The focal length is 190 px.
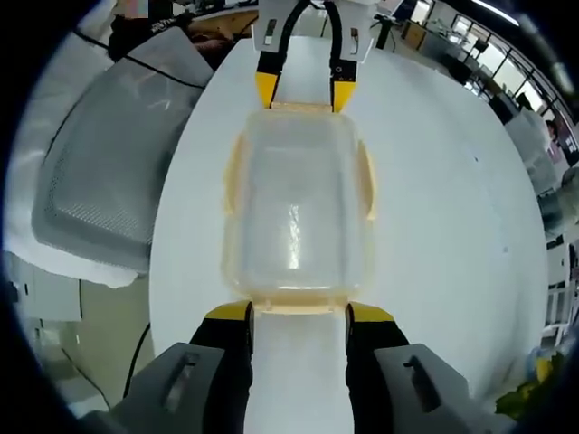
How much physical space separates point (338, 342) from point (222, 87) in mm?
452

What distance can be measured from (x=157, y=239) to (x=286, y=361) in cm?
20.8

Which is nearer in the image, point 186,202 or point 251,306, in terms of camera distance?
point 251,306

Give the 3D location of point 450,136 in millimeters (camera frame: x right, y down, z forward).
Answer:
(336, -181, 286)

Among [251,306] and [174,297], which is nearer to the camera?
[251,306]

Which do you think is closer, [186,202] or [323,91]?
[186,202]

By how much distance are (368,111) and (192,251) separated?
1.123 ft

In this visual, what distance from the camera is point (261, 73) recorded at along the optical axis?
13.3 centimetres

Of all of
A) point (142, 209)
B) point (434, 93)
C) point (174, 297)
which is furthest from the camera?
point (434, 93)

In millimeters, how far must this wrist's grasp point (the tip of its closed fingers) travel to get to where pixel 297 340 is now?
81

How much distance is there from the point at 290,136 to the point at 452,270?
0.277 meters

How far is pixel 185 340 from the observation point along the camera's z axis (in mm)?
159

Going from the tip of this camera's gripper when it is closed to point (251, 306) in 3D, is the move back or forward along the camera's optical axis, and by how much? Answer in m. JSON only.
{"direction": "back", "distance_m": 0.029}

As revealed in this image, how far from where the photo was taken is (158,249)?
0.191 m

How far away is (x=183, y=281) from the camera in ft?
0.596

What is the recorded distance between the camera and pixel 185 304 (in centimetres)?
17.4

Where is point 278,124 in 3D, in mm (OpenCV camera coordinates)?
(-19, -102, 187)

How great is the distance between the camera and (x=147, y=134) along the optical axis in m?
0.242

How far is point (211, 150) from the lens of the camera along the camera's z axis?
0.237 m

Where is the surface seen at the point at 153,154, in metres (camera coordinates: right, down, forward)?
(-0.233, -0.108, 0.236)

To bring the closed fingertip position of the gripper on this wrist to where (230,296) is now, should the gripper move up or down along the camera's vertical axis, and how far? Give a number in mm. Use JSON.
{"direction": "down", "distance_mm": 24}

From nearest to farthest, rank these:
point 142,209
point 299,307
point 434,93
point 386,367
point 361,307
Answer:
1. point 386,367
2. point 361,307
3. point 299,307
4. point 142,209
5. point 434,93

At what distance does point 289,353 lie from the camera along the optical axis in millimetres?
165

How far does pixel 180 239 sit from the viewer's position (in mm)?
197

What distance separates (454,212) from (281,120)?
0.930 feet

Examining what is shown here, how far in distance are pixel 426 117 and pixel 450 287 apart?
0.337m

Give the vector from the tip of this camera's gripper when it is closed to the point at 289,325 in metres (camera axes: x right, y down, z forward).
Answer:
(-0.018, 0.052, 0.047)
